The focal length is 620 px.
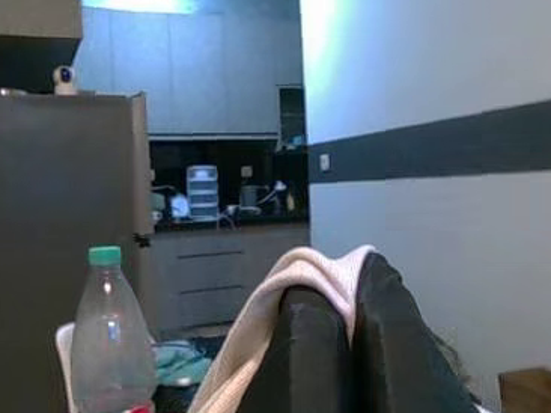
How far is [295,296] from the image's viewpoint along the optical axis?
0.091 metres

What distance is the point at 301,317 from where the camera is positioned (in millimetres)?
84

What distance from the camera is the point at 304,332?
8.1 cm

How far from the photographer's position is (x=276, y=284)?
0.104 metres
